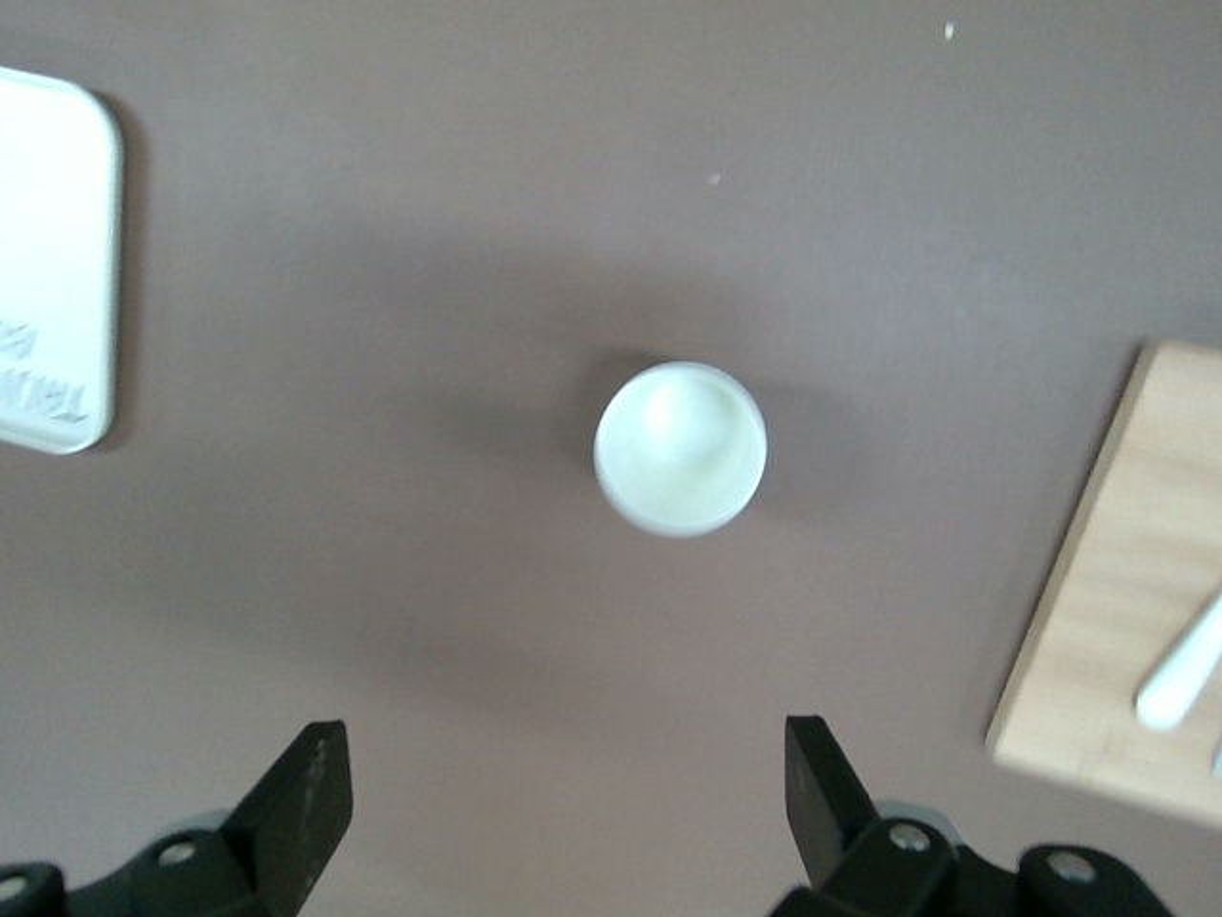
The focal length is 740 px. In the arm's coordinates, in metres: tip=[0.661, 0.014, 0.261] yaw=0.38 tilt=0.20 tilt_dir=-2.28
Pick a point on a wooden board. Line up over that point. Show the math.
Wooden board: at (1138, 564)
Where the gripper would land: (658, 508)
Offset right in the image ≈ 0.242 m
Offset up in the image ≈ -0.039 m
Image right, in the arm's axes = (cos(yaw), sin(yaw)) = (cos(0.38), sin(0.38)) = (0.929, 0.371)
Image up, in the arm's axes = (-sin(yaw), cos(yaw)) = (-0.371, 0.929)
Move = offset right × image right + offset up × image up = 0.242 × (0.929, 0.371) + (-0.039) × (-0.371, 0.929) = (0.239, 0.054) m
Target = tip + move = (0.661, 0.014) + (0.239, 0.054) = (0.900, 0.068) m
Length of the move = √(0.239² + 0.054²) = 0.245 m
Lined up to begin with (within 0.02 m)? 0.245 ≥ 0.02, so no
